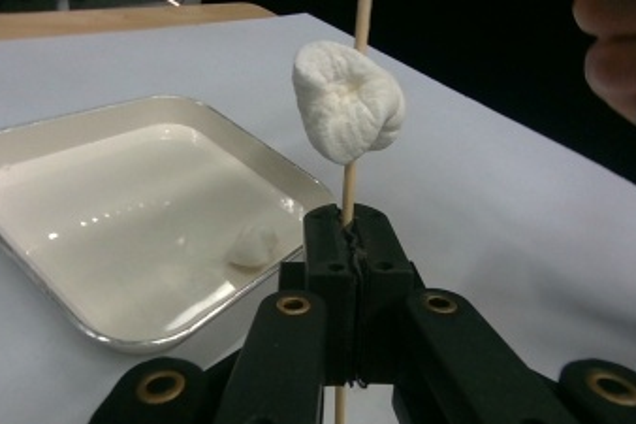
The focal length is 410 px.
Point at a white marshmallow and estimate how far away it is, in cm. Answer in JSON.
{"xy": [249, 255], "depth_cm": 21.2}
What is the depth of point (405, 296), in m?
0.077
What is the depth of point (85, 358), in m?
0.155
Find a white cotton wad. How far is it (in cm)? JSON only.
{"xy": [350, 102], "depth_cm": 10.2}
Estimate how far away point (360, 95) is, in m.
0.102
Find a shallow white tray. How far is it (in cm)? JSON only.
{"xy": [119, 191], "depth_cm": 22.1}
